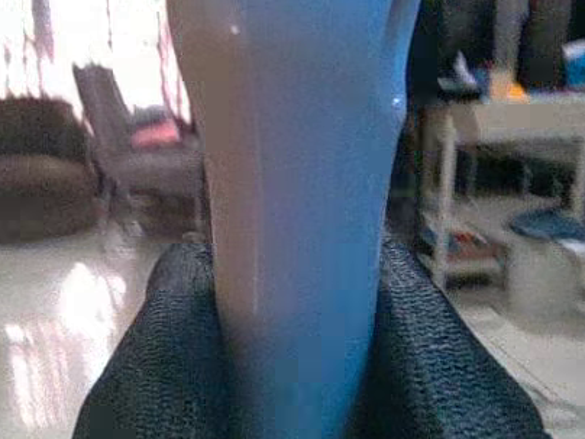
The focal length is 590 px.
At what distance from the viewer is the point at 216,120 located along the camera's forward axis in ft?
0.210

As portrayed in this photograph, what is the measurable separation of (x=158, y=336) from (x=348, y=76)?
3.7 centimetres

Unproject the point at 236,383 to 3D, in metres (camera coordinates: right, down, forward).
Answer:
(-0.007, 0.020, 0.072)

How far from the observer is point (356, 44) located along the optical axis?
0.063 meters

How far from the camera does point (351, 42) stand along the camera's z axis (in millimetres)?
62

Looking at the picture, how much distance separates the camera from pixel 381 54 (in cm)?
6.4

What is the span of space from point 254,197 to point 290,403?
0.026 metres

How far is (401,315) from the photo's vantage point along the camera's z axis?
3.13 inches

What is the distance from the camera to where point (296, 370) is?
0.228 ft

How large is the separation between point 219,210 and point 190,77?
1.6 centimetres

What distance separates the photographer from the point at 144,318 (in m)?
0.084

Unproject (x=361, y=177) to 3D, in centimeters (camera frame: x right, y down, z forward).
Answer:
(0.7, -0.4, 6.4)

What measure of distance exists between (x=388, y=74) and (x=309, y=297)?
26mm

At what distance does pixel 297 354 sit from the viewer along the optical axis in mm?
69

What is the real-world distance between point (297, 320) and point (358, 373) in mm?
13

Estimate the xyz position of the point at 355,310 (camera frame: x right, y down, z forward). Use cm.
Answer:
(0.7, 1.1, 7.0)

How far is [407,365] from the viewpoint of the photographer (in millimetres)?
75
